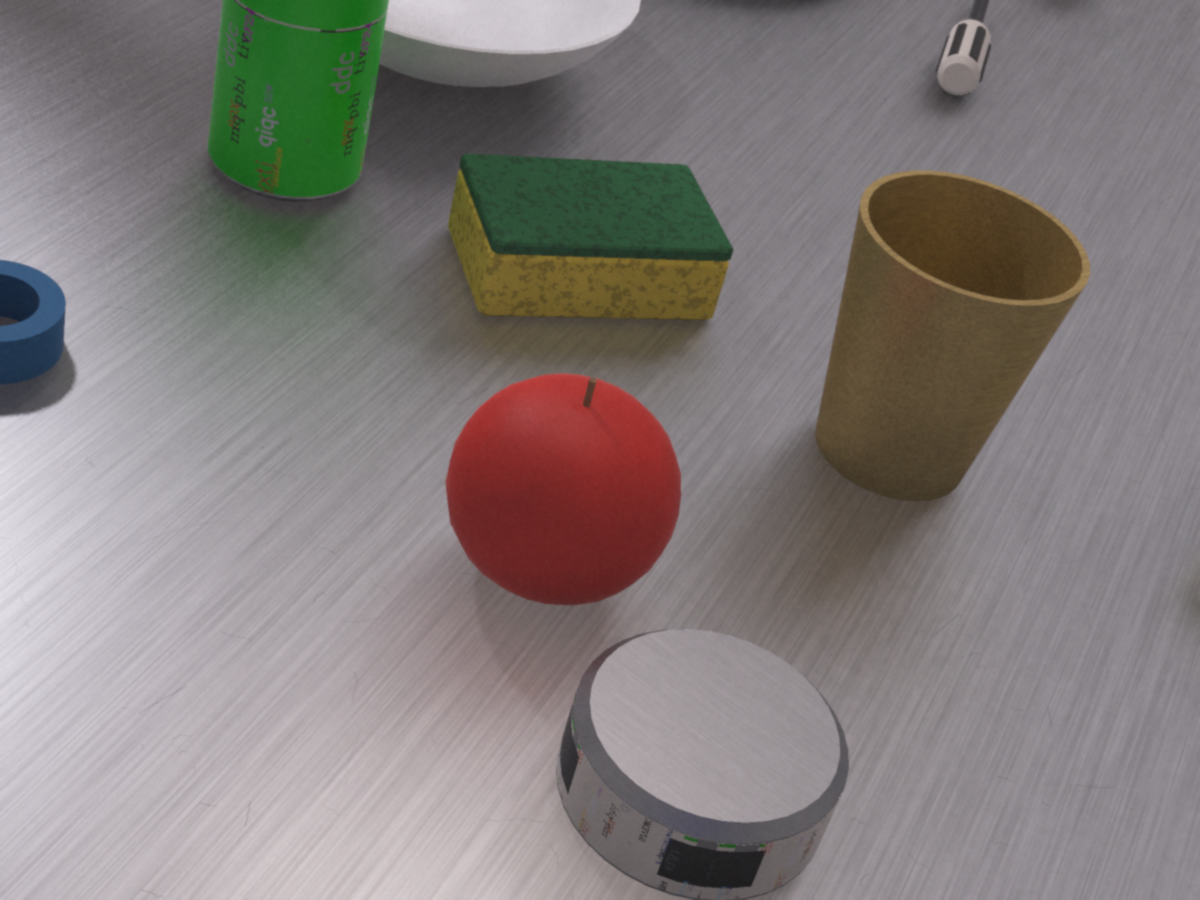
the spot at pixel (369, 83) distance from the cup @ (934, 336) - 26.5 cm
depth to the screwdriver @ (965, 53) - 100.9 cm
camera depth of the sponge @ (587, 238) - 76.0 cm
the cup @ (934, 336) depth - 67.5 cm
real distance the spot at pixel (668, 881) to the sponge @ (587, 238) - 29.7 cm
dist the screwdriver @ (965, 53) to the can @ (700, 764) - 57.0 cm
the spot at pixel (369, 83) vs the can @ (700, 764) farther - The spot at pixel (369, 83)
